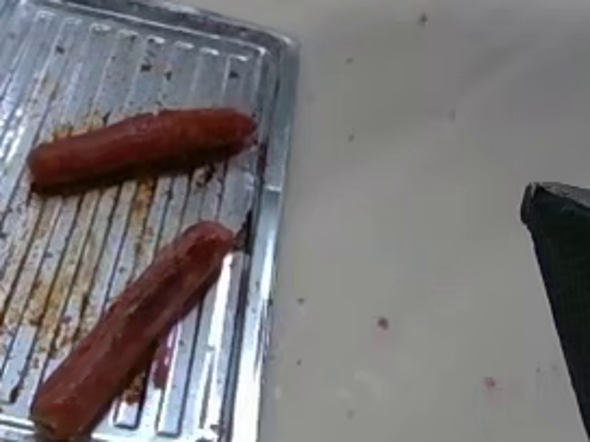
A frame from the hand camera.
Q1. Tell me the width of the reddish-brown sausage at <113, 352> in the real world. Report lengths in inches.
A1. Roughly 0.7 inches

